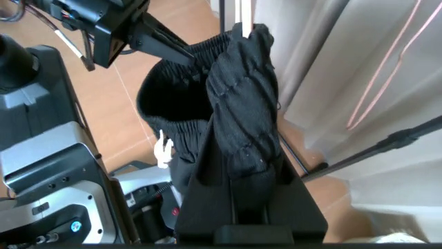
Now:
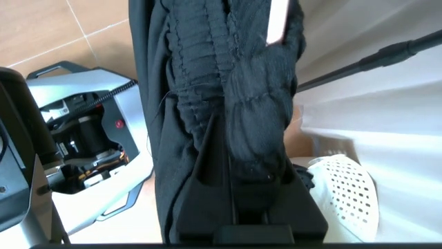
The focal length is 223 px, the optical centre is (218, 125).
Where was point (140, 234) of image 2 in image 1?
out of view
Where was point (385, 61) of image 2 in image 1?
[397, 144]
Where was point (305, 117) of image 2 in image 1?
[353, 193]
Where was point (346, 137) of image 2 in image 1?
[404, 213]
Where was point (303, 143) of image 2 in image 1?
[359, 221]
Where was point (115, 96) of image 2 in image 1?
[172, 186]
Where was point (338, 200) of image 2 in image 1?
out of view
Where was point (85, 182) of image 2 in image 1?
out of view
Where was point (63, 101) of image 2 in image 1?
[131, 194]
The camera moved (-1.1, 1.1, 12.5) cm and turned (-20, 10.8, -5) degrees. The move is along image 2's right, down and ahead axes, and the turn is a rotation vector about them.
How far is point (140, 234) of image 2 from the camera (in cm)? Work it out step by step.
In image 1: out of view, so can't triangulate
Depth ≈ 111.6 cm
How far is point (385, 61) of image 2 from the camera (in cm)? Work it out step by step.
In image 1: (397, 144)
Lens distortion: small
With the camera's turn undone = (397, 144) rotated by (20, -10.8, 5) degrees = (340, 80)
Parallax in x = 340 - 385 = -45 px
Pixels from centre = 340 - 218 = 122 px
Depth = (focal length × move right - pixels from centre × move ahead) / parallax = (223 × (-1.1) - 122 × 12.5) / (-45) = (-245.3 - 1525) / (-45) = -1770.3 / (-45) = 39.3 cm
